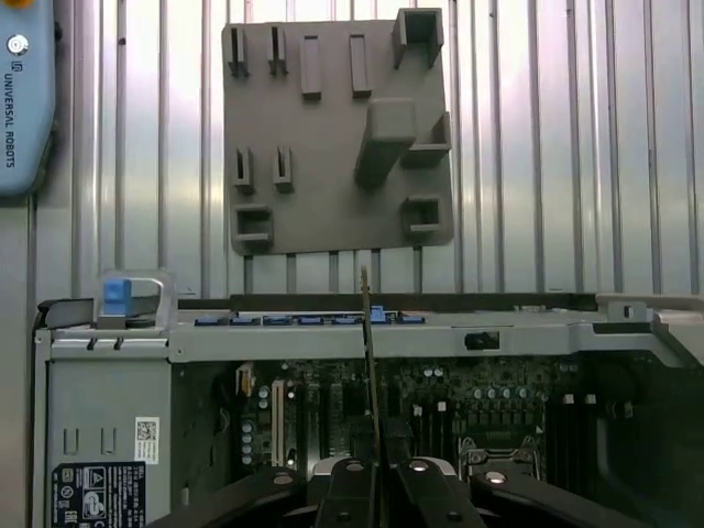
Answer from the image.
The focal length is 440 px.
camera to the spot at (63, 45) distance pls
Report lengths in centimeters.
40.4 cm from the camera.
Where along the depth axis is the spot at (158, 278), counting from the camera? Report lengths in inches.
Roughly 10.6 in.
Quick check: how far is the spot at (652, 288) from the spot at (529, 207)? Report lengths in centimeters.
14.5 cm or so.
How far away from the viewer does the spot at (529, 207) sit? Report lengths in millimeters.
Depth: 420 mm.
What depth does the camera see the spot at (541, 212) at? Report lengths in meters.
About 0.420 m.
